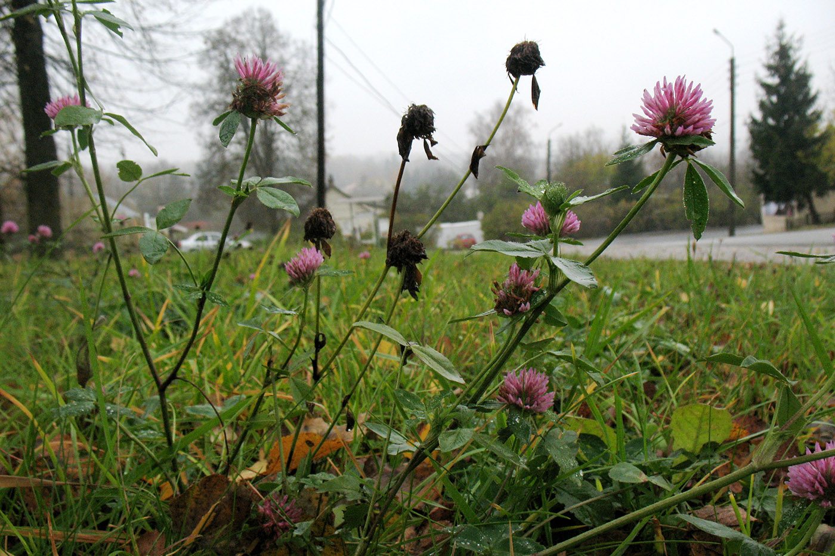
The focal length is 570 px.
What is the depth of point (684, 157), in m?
0.25
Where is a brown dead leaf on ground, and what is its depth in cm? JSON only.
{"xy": [211, 511], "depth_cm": 31.8}
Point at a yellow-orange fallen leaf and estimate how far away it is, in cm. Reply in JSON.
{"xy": [300, 450], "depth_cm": 40.3}
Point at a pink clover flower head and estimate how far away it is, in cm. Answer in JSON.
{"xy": [674, 111], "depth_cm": 24.5}
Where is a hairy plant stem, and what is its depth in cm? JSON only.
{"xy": [419, 235], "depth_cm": 30.0}
